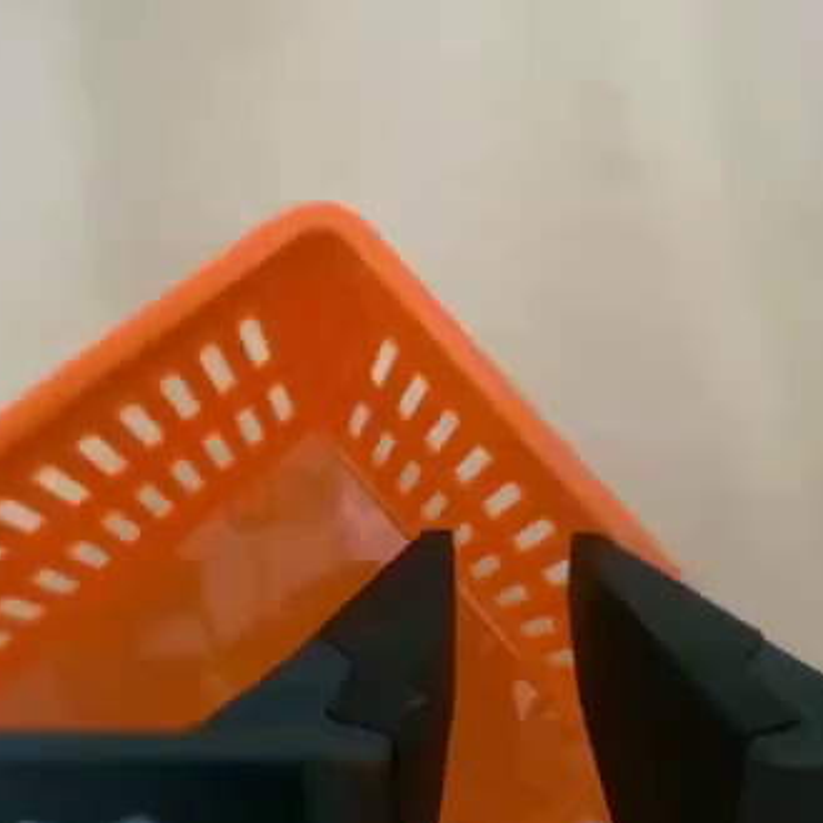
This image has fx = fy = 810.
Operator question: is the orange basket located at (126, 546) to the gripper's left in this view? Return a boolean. true
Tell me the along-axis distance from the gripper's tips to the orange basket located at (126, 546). 4 cm along the approach axis.
